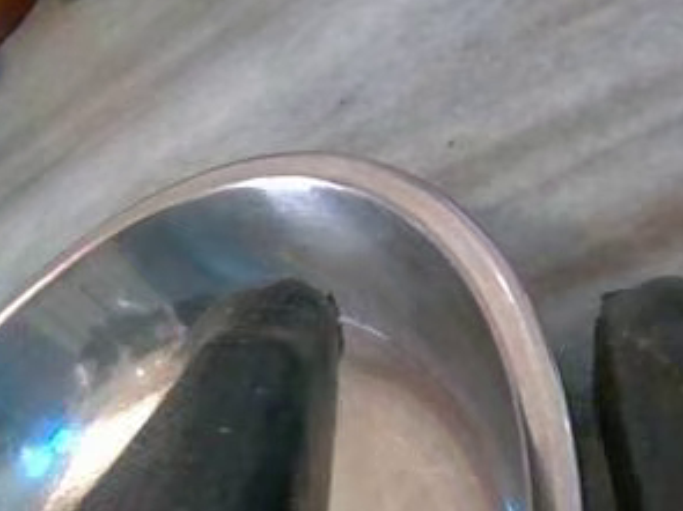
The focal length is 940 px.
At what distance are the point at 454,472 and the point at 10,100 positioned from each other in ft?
1.034

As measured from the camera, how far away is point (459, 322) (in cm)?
12.0

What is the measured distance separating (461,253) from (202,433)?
4.8 centimetres

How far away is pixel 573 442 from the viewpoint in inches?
3.18

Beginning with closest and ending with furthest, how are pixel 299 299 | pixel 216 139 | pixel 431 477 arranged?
pixel 299 299 < pixel 431 477 < pixel 216 139

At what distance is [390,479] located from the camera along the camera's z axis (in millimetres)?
140

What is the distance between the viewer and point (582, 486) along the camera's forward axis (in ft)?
0.254

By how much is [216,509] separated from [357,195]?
81mm

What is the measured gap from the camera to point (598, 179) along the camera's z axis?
14.2cm

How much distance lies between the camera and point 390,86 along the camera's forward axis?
0.199m

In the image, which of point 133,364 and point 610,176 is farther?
point 133,364

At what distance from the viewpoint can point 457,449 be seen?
0.134m

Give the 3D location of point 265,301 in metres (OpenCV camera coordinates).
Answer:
(-0.008, 0.005, 0.101)

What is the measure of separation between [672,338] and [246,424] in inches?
1.53

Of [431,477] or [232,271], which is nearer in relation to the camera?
[431,477]

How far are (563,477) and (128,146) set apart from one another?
0.224 m

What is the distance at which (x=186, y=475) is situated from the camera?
0.216ft

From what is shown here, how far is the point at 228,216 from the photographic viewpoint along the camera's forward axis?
0.169m

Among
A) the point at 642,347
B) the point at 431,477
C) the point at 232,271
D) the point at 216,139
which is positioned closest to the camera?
the point at 642,347

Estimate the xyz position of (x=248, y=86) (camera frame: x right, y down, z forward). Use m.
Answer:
(-0.024, -0.044, 0.247)

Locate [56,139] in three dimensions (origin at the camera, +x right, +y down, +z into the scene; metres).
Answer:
(-0.097, -0.039, 0.329)

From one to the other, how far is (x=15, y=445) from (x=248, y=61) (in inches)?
4.61

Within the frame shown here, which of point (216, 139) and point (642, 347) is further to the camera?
point (216, 139)
